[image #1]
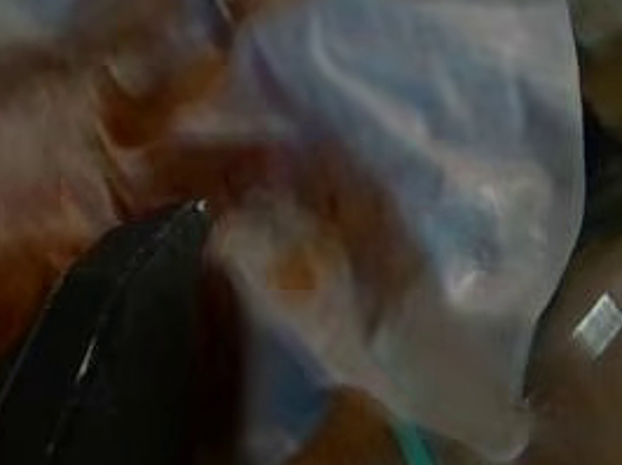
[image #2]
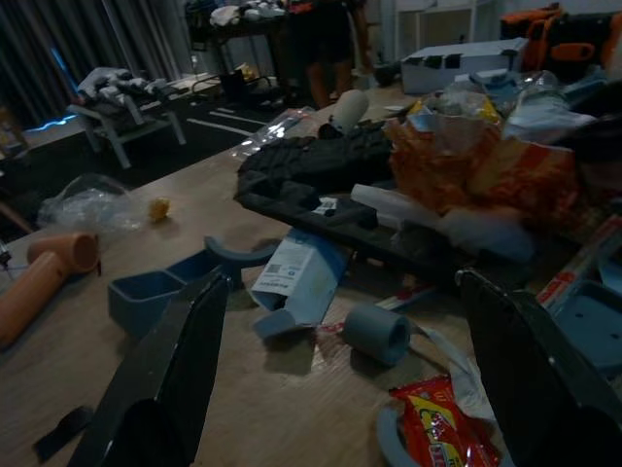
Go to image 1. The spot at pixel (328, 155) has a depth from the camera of 0.120 m.
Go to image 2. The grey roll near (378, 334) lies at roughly 0.226 m from the camera.
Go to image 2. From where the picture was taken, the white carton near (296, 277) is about 0.280 m away.
